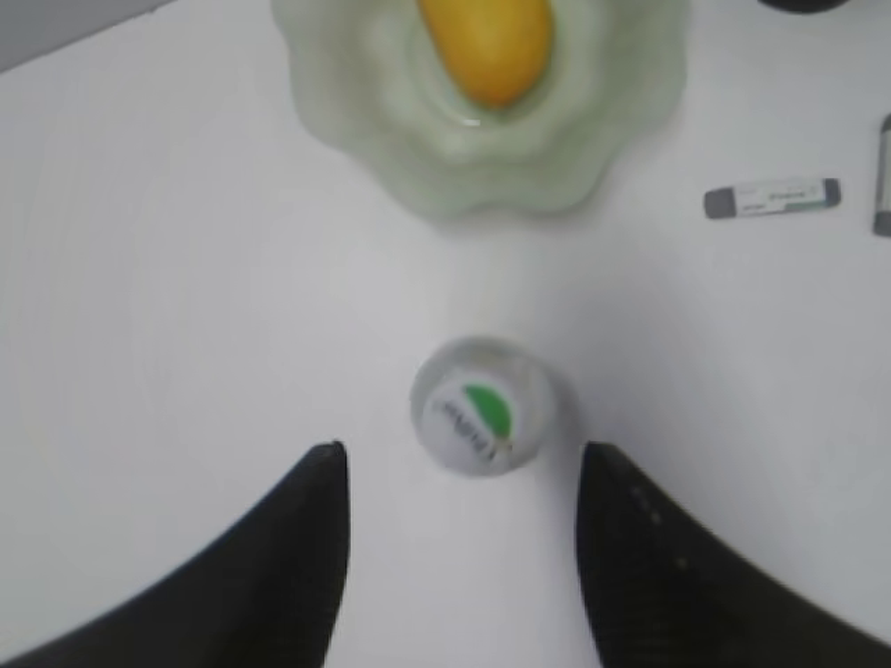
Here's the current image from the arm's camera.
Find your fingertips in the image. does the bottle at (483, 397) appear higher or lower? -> Higher.
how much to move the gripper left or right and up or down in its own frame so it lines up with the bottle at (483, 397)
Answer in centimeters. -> Right by 0.8 cm / down by 2.4 cm.
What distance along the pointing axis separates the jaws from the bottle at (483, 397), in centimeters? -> 8.5 cm.
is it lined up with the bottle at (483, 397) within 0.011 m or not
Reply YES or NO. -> NO.
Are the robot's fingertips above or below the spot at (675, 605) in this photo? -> Above.
